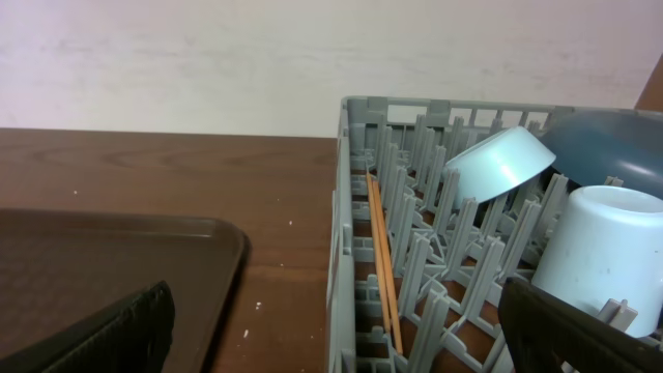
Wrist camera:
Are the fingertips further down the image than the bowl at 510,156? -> yes
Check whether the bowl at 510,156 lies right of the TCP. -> yes
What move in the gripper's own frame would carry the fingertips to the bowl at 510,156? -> 177 mm right, 40 mm down, 239 mm forward
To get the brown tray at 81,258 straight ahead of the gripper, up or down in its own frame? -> down
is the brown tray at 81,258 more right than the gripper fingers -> no
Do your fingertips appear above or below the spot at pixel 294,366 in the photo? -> above
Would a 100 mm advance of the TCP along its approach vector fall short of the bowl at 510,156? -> yes
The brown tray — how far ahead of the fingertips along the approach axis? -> 199 mm
